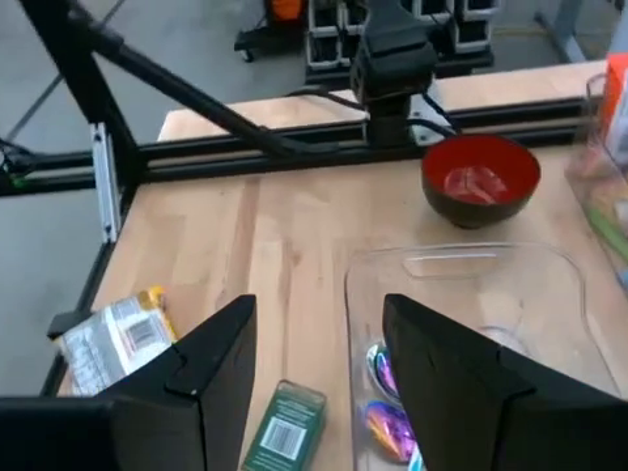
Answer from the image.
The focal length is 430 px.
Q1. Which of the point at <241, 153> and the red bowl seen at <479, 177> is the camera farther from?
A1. the point at <241, 153>

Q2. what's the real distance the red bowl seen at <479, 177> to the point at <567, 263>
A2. 0.123 m

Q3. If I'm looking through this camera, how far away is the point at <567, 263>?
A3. 0.444 m

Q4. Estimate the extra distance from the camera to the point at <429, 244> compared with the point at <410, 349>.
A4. 0.387 m

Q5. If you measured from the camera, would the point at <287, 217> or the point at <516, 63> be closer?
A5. the point at <287, 217>

